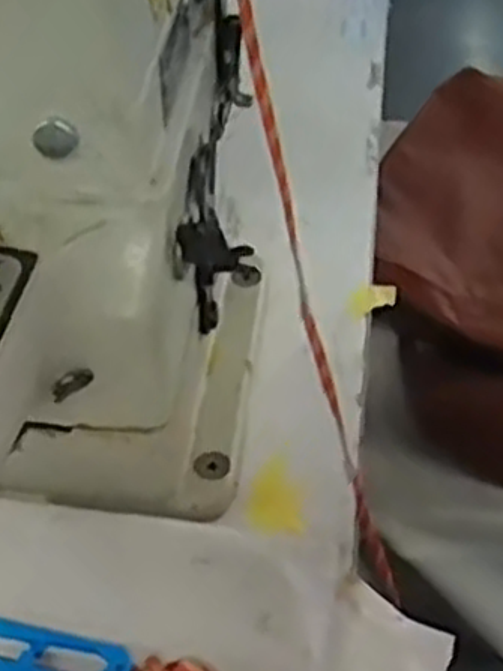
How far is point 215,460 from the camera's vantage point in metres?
0.442

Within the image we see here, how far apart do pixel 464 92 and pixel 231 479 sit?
475mm

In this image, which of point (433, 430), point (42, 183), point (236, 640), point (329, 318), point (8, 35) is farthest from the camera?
point (433, 430)

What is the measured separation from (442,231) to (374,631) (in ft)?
1.288

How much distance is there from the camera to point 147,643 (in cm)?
37.1

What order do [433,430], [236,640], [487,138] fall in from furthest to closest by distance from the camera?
[487,138] → [433,430] → [236,640]

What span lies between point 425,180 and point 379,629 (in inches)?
17.41

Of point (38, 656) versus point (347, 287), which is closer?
point (38, 656)

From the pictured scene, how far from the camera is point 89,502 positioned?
42.9cm

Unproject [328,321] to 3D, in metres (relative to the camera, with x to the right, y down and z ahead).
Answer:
(0.040, -0.007, 0.522)

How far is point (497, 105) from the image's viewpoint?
2.606 ft

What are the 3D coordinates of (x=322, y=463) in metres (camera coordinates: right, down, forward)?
(0.032, 0.058, 0.453)

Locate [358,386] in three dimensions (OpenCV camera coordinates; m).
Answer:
(0.051, 0.025, 0.485)

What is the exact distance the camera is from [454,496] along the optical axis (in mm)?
686

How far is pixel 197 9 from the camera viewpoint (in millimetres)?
389

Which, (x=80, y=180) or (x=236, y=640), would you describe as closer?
(x=80, y=180)

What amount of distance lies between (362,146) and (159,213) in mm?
304

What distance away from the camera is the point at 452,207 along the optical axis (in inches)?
29.40

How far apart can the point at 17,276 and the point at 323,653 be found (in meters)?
0.181

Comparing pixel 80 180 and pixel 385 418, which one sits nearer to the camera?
pixel 80 180

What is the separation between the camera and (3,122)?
31.5cm

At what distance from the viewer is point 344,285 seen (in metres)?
0.538
